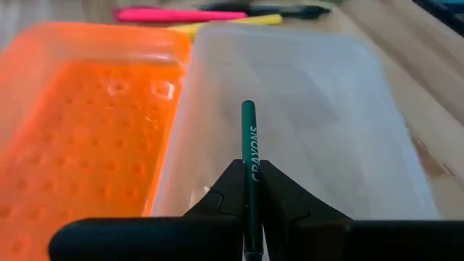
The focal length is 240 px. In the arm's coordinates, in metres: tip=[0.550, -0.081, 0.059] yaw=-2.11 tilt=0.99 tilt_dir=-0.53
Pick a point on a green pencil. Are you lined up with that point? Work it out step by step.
Green pencil: at (249, 138)
Spot straight below the gripper: (255, 173)
Gap right in the image ≈ -0.003 m
Gap up in the image ≈ 0.011 m
Image right, in the arm's axes = (cos(yaw), sin(yaw)) = (cos(-2.11), sin(-2.11)) = (-0.513, -0.858)
Image up, in the arm's axes = (-sin(yaw), cos(yaw)) = (0.858, -0.513)
Move = gap right × image right + gap up × image up = -0.003 × (-0.513, -0.858) + 0.011 × (0.858, -0.513) = (0.011, -0.003) m
Goal = tip + move = (0.550, -0.081) + (0.011, -0.003) = (0.561, -0.084) m
Length of the move = √(0.011² + (-0.003)²) = 0.011 m
Lined up (within 0.02 m)? 0.011 < 0.02, so yes
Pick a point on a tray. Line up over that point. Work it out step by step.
Tray: at (320, 109)
Spot straight below the gripper: (255, 173)
Gap right in the image ≈ 0.059 m
Gap up in the image ≈ 0.080 m
Image right, in the arm's axes = (cos(yaw), sin(yaw)) = (cos(-2.11), sin(-2.11)) = (-0.513, -0.858)
Image up, in the arm's axes = (-sin(yaw), cos(yaw)) = (0.858, -0.513)
Move = gap right × image right + gap up × image up = 0.059 × (-0.513, -0.858) + 0.080 × (0.858, -0.513) = (0.038, -0.092) m
Goal = tip + move = (0.550, -0.081) + (0.038, -0.092) = (0.588, -0.173) m
Length of the move = √(0.038² + (-0.092)²) = 0.100 m
Lined up to begin with (within 0.02 m)? 0.100 ≥ 0.02, so no
